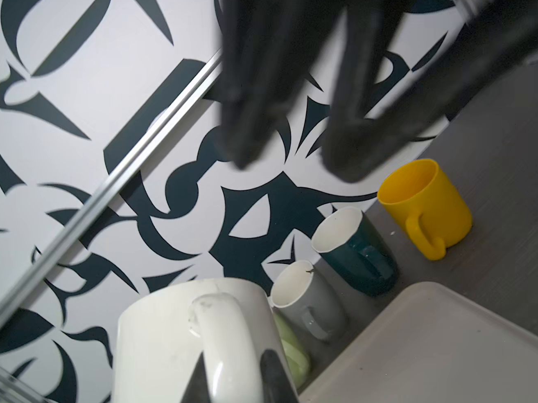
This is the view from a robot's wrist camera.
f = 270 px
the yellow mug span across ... 0.08m
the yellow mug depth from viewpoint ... 0.34m
